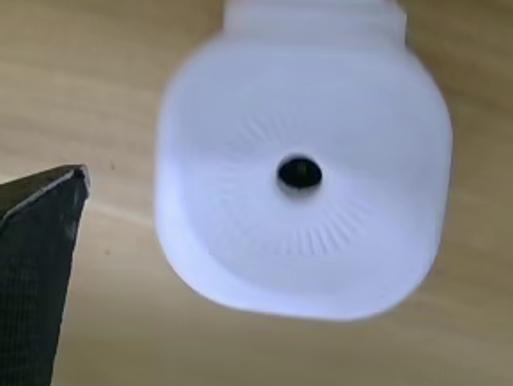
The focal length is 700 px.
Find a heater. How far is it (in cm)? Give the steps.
Position in the image: (301, 200)
Opposite edges: (175, 71), (443, 96)
Apparent span = sqrt((443 - 175)**2 + (96 - 71)**2) = 269 px
Physical span ~ 4.8 cm
Depth = focal length * physical span / apparent span = 700 * 4.8 / 269 = 12.5 cm
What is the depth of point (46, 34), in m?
0.166
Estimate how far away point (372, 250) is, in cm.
12.0
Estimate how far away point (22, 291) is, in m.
0.077
